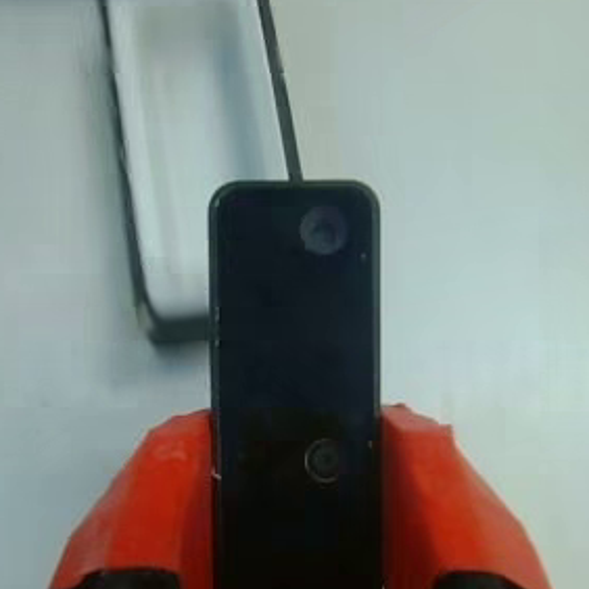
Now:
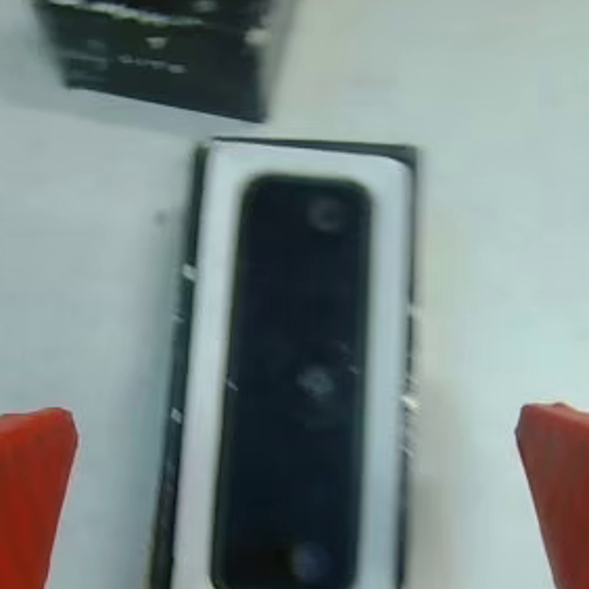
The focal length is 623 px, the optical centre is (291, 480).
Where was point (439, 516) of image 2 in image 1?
hidden
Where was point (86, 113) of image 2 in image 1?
[25, 2]
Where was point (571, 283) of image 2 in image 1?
[416, 57]
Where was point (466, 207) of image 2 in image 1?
[329, 18]
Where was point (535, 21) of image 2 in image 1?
out of view
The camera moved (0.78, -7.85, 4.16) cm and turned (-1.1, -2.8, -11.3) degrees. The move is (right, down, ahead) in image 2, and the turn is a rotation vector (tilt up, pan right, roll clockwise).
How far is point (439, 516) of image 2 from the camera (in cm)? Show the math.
Same point in image 1: hidden, so can't triangulate
Estimated depth ≈ 13.9 cm
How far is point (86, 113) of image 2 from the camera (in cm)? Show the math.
Same point in image 1: (25, 2)
Lens distortion: small
With the camera's turn undone = (25, 2) rotated by (1.1, 2.8, 11.3) degrees = (155, -50)
Disparity in y = -50 − 113 = -163 px
Pixels from centre = -50 − 480 = -530 px
Depth = (focal length × move down − pixels from centre × move ahead) / disparity = (623 × (-7.85) − (-530) × 4.16) / (-163) = (-4890.55 − (-2204.8)) / (-163) = -2685.75 / (-163) = 16.5 cm
